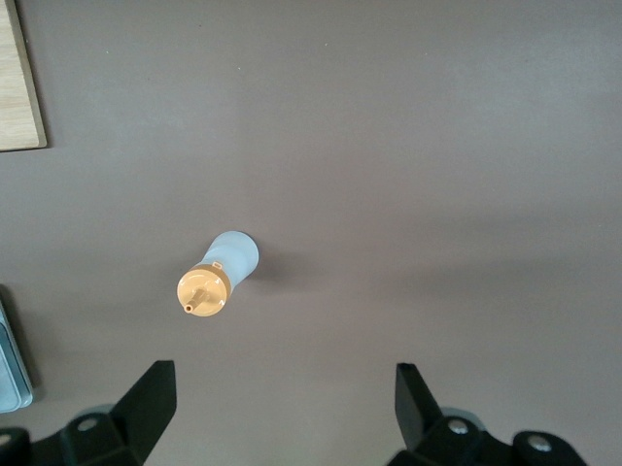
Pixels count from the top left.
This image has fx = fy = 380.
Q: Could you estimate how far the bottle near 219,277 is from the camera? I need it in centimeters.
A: 39.5 centimeters
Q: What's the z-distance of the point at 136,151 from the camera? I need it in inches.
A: 20.6 inches
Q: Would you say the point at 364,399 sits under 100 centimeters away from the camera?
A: yes
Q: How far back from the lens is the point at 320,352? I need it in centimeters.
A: 58.2 centimeters
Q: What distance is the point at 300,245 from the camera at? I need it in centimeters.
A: 54.7 centimeters
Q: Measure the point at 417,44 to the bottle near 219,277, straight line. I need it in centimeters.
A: 38.6 centimeters
